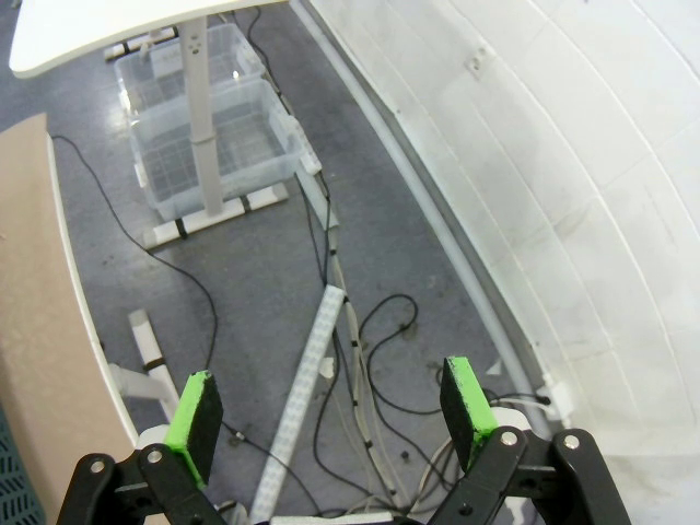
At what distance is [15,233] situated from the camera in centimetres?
28.7

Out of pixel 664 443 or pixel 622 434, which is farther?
pixel 622 434

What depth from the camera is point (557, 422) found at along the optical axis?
1194 millimetres

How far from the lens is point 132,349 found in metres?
1.085

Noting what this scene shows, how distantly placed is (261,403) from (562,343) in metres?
0.943

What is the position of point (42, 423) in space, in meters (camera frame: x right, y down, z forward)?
(-0.262, 0.127, 0.248)

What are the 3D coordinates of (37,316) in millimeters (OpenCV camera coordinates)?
(-276, 37, 274)

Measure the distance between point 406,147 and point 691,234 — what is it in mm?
1061

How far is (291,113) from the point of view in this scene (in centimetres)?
146.0

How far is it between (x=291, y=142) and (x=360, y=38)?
574 millimetres

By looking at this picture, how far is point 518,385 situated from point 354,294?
2.194 ft

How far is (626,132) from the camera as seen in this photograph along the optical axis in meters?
0.688

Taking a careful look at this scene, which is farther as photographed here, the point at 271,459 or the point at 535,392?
the point at 535,392

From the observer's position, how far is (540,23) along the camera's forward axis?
2.446ft

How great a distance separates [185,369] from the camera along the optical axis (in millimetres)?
1104

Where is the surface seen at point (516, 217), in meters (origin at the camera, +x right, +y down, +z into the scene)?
(0.500, -0.173, 1.116)

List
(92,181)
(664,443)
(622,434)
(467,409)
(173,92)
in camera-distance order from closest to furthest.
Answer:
(467,409)
(664,443)
(622,434)
(92,181)
(173,92)

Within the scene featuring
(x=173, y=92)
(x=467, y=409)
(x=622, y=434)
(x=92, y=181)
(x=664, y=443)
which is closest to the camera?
(x=467, y=409)

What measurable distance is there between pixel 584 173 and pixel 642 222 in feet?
0.628

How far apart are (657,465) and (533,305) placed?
0.651 meters

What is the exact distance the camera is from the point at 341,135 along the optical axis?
1472 mm

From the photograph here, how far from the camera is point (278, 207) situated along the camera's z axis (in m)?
1.325

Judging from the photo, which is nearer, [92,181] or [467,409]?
[467,409]
